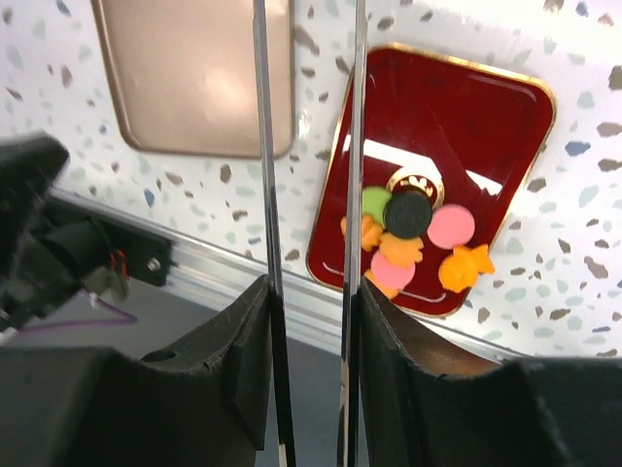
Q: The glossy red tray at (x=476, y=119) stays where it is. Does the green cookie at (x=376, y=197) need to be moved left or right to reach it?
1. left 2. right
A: 2
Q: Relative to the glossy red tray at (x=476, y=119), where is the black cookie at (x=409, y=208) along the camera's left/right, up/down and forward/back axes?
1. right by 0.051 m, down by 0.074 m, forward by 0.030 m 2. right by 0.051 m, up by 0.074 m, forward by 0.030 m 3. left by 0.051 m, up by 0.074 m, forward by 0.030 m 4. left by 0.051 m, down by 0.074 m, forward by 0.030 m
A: 4
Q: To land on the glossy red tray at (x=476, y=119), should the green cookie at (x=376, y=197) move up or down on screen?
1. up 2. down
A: 1
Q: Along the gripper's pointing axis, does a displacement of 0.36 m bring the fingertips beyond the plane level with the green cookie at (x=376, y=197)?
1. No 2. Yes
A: 2
